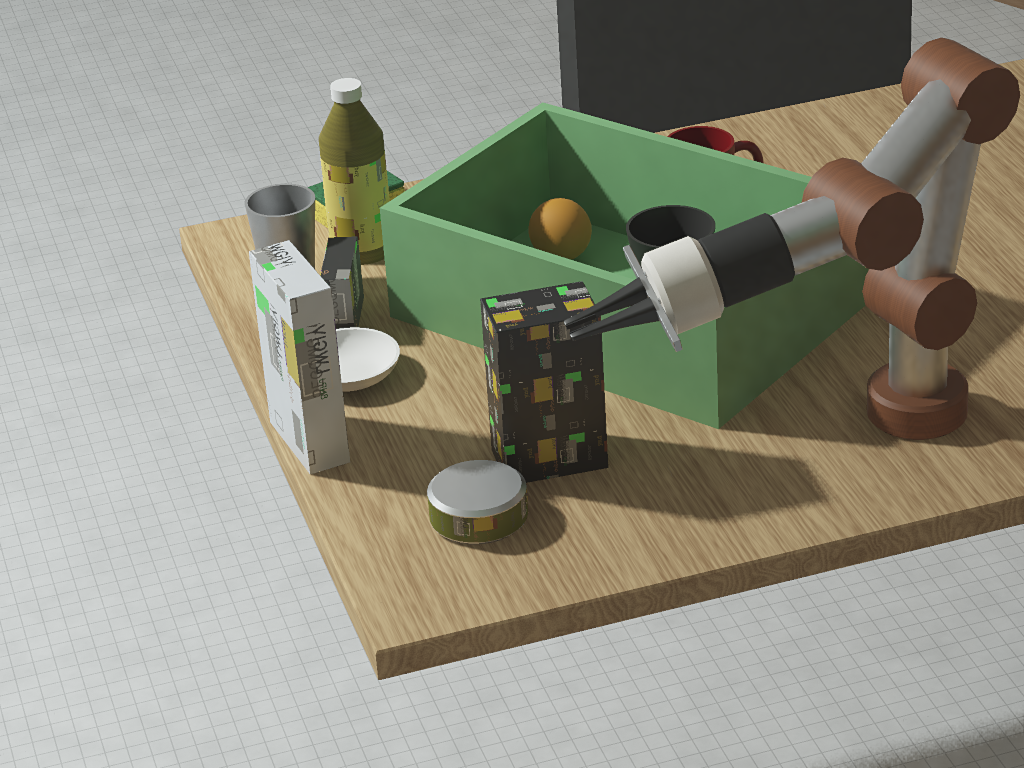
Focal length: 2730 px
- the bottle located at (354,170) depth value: 2.7 meters
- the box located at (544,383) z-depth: 2.3 meters
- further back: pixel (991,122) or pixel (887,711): pixel (887,711)
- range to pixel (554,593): 2.2 meters
